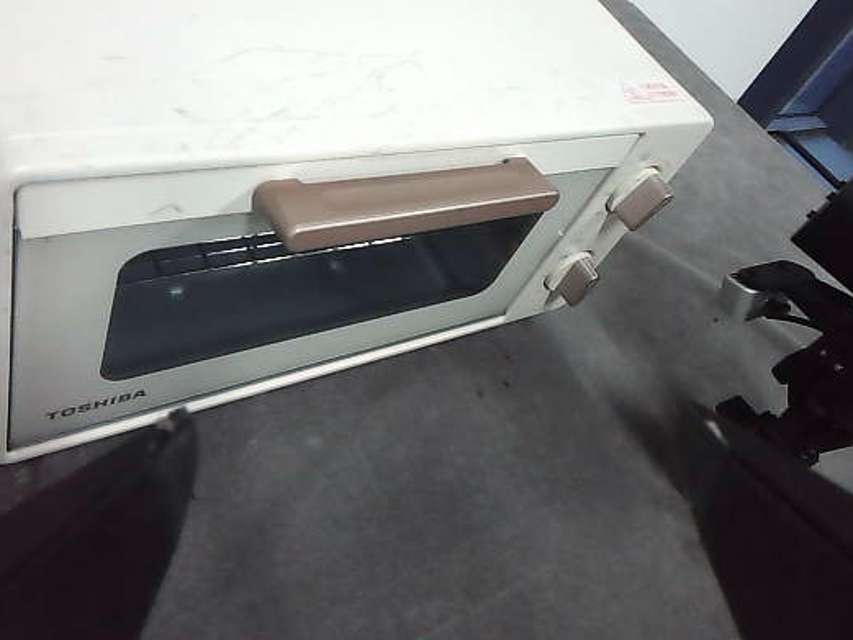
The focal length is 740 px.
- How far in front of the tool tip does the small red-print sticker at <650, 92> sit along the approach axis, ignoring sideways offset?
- 11.7 inches
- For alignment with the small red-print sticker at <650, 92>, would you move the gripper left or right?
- right
